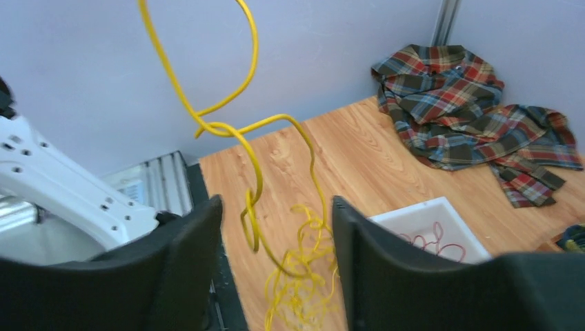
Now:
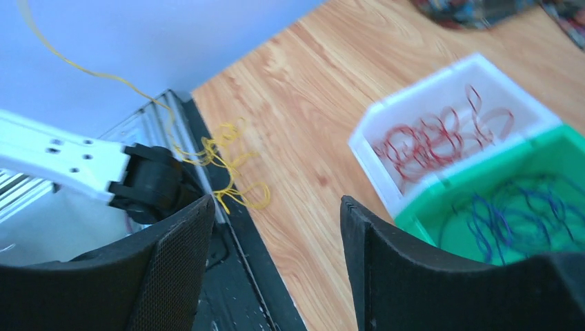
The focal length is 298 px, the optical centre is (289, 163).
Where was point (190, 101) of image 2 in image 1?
[195, 165]
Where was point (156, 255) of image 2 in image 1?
on the gripper
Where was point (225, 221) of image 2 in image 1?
[213, 291]
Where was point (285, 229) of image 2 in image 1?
[268, 309]
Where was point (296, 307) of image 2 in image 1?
out of view
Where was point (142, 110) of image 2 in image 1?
[147, 163]
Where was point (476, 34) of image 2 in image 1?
[441, 172]
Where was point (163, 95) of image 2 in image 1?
[171, 154]
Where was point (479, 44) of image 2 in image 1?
[443, 181]
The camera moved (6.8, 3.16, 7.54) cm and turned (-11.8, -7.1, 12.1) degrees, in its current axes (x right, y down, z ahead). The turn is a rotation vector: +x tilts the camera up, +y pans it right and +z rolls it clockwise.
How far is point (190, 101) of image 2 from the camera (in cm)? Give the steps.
Match in image 1: (195, 165)
Lens distortion: small
With the camera's turn undone = (195, 165) rotated by (11.8, 7.1, -12.1) degrees = (229, 120)
Shift in x = 229 - 190 = 39 px
Pixels from centre = 229 - 289 = -60 px
Depth = (focal length * move right - pixels from centre * move ahead) / shift = (298 * 6.8 - (-60) * 7.54) / 39 = (2026.4 - (-452.4)) / 39 = 2478.8 / 39 = 63.6 cm
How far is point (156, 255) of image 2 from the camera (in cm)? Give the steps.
Match in image 1: it moves with the camera, so can't triangulate
Depth ~ 8.2 cm
